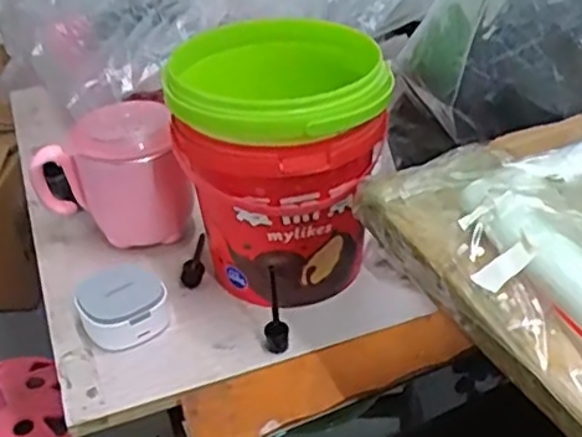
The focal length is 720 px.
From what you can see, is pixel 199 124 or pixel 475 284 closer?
pixel 475 284

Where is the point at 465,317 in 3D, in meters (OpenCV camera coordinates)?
(0.070, 0.040, 0.288)

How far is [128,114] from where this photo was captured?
0.50 m

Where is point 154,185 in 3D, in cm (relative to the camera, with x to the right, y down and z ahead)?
(-9.9, -2.3, 52.9)

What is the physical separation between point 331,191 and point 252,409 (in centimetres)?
13.4

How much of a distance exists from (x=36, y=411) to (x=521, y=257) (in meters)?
1.19

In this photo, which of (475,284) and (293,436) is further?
(293,436)

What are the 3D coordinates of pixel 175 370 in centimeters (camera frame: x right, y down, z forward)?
(-7.0, 9.3, 44.0)

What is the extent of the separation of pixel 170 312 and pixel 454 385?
22.6 cm

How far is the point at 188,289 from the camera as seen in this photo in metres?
0.50

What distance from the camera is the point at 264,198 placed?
0.43 meters

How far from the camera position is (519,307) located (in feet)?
0.89

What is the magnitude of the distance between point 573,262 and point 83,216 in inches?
15.88

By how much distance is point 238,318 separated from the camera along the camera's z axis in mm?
474

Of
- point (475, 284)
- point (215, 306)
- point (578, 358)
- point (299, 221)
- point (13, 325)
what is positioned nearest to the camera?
point (578, 358)

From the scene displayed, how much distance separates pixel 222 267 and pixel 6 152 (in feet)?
3.91

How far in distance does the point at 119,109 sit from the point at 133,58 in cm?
7.5

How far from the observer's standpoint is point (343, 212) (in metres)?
0.45

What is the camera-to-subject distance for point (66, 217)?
561mm

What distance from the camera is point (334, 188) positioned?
0.43m

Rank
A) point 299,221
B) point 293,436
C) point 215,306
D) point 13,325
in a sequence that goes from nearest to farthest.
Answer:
1. point 293,436
2. point 299,221
3. point 215,306
4. point 13,325

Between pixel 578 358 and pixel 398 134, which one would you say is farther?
pixel 398 134

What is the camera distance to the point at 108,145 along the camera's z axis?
1.607 feet
